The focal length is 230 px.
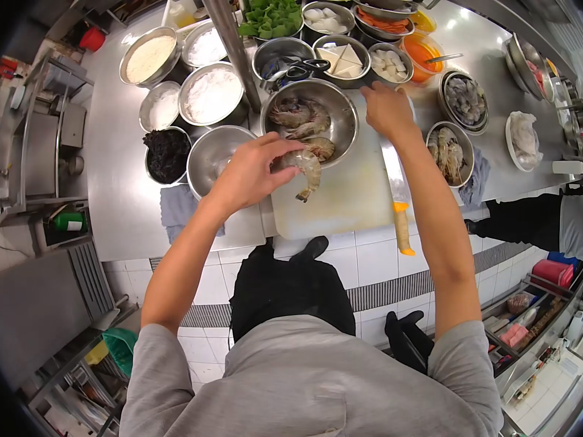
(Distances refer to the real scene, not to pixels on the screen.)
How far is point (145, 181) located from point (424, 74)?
0.862 meters

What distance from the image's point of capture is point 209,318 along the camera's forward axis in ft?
4.561

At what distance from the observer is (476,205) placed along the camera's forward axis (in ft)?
1.690

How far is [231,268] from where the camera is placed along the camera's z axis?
1.400 m

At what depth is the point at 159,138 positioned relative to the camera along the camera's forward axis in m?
0.421

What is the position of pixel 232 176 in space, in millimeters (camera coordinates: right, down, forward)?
(-77, -54, 282)

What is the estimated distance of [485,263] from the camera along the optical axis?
1.452 meters

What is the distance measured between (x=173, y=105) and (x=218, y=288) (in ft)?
4.023

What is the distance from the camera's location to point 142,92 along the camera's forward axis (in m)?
0.488

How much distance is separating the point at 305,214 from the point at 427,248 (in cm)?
28.3

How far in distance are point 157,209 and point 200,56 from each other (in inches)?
16.17

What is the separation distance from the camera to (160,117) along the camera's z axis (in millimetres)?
458

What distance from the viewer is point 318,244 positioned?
1.332 metres

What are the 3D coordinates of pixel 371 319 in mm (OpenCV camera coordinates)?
(572, 742, 1449)

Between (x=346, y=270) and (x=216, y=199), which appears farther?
(x=346, y=270)

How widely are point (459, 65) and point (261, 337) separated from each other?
0.967 metres

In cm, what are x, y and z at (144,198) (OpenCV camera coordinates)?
(-41.1, -5.3, 52.5)

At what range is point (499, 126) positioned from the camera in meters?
0.509

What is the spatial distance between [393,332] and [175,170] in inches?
61.47
